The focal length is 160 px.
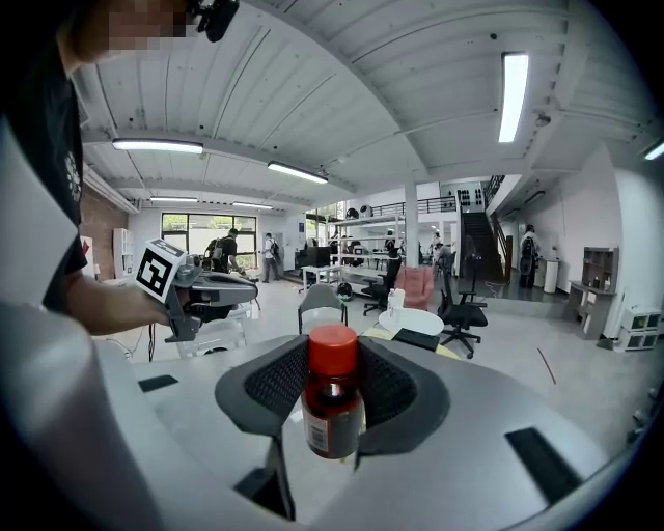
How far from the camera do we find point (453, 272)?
447.0 centimetres

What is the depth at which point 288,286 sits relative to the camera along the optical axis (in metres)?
4.871

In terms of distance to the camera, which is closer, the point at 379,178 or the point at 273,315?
the point at 273,315

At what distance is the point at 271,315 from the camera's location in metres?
2.915

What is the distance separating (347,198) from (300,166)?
193.0cm

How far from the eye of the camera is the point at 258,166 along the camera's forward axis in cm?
277.4

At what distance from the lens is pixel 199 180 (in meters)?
2.928

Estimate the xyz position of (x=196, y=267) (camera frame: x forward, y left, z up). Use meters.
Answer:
(0.222, 0.233, -0.010)

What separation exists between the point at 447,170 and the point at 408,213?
122.2cm

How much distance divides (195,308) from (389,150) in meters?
3.136

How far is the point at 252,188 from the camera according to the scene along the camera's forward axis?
12.946 feet

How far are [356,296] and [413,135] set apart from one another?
133.66 inches

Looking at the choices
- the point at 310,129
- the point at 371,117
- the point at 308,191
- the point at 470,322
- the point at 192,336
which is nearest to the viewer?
the point at 192,336

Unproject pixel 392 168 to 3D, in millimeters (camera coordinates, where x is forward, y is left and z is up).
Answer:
(2962, -1298, 1990)

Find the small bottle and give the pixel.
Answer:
[332,415]

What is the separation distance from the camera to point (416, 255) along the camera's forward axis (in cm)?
312.7

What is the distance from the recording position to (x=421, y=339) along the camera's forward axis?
0.634 meters
